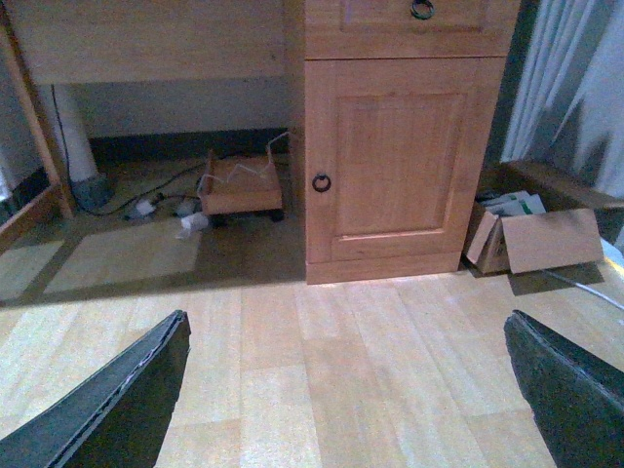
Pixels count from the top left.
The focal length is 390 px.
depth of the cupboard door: 86.4 cm
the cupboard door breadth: 40.4 cm
